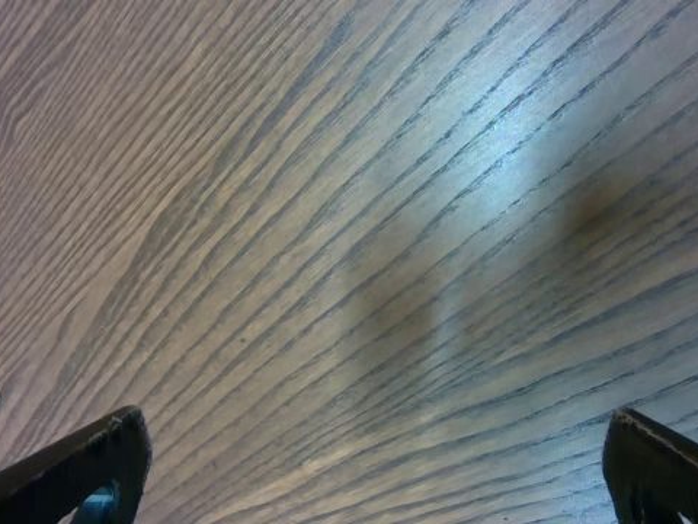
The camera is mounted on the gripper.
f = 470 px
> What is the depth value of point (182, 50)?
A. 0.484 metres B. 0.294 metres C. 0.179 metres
C
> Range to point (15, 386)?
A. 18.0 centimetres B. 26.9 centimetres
B
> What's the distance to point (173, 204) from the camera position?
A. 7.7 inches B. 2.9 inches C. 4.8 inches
A
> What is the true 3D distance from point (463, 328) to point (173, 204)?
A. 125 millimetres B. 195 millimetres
A
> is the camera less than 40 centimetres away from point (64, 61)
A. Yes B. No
A
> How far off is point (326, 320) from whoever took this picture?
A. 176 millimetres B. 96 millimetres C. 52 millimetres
A
